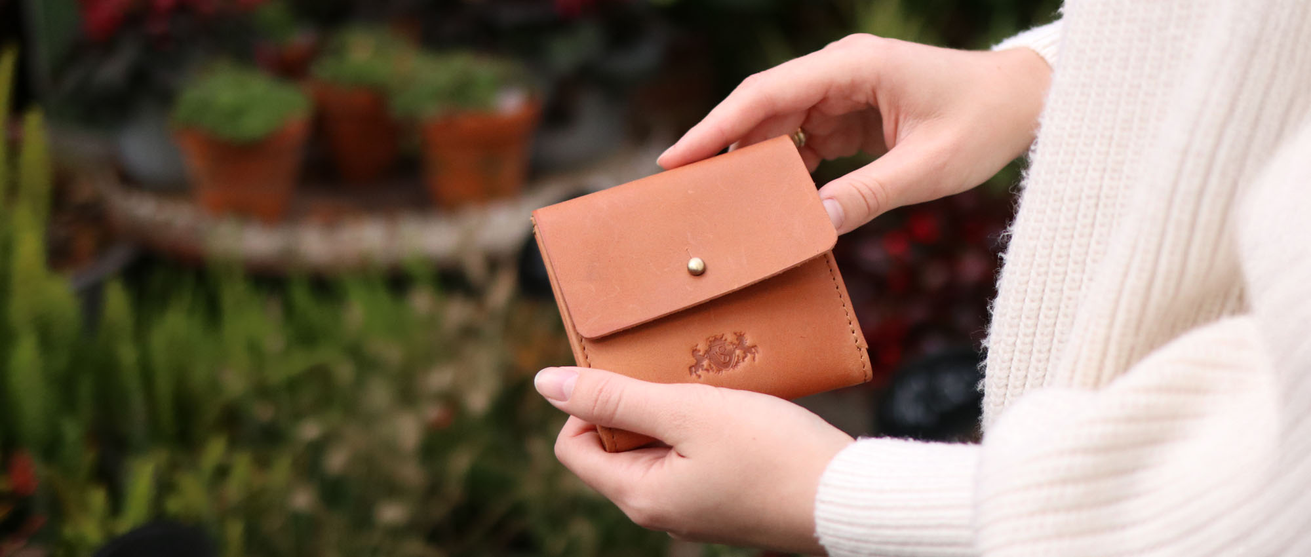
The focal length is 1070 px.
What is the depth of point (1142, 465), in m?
0.297
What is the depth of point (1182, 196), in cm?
31.4
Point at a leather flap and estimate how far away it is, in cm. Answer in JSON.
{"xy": [676, 228], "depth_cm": 43.2}
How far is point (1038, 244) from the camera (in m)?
0.366
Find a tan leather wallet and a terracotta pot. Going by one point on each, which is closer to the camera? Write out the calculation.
Tan leather wallet: at (705, 278), depth ≈ 42.5 cm
Terracotta pot: at (245, 170), depth ≈ 91.9 cm
Depths: 42.5 < 91.9
Closer to the camera: tan leather wallet
